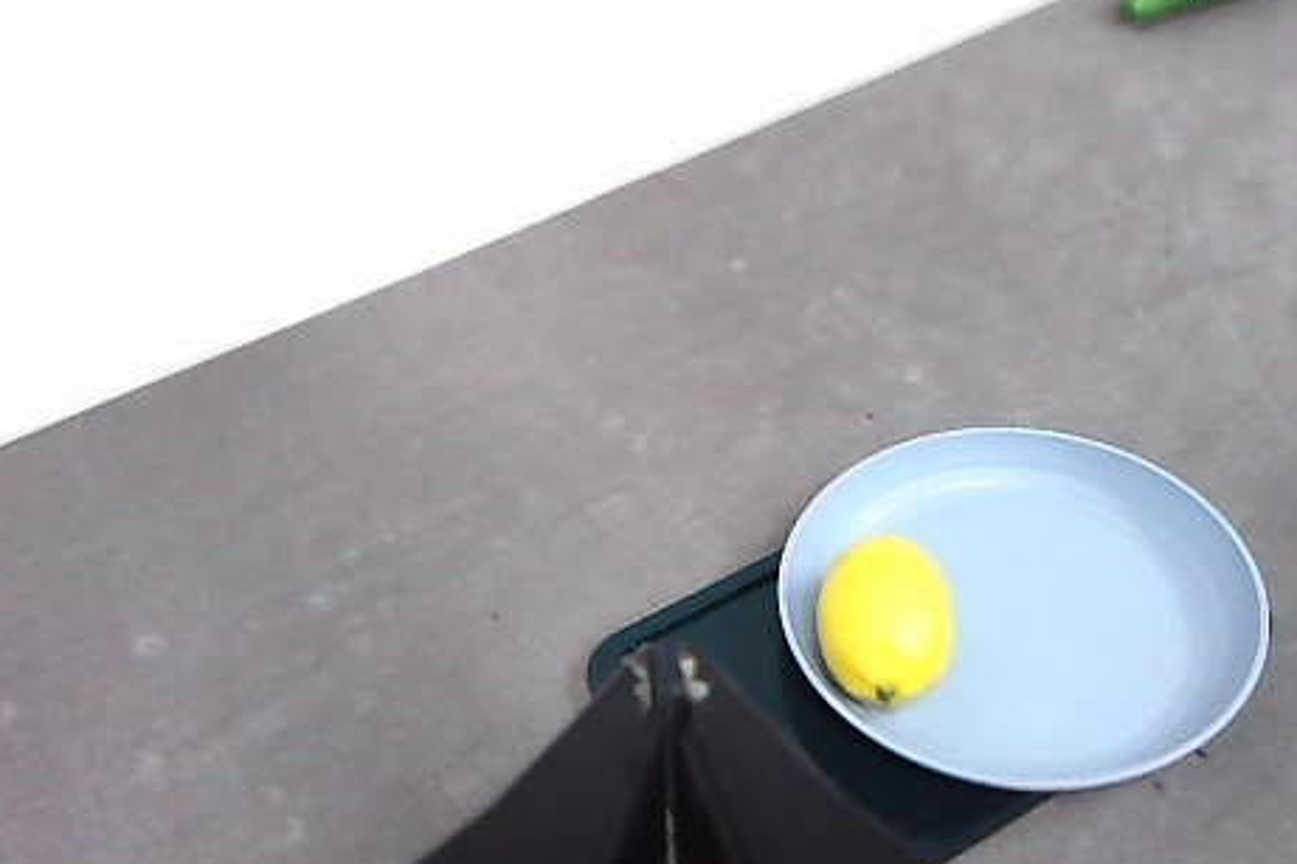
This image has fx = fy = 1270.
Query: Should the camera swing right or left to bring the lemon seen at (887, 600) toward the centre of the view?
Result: Right.
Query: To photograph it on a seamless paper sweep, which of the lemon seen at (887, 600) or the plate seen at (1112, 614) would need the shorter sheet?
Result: The lemon.
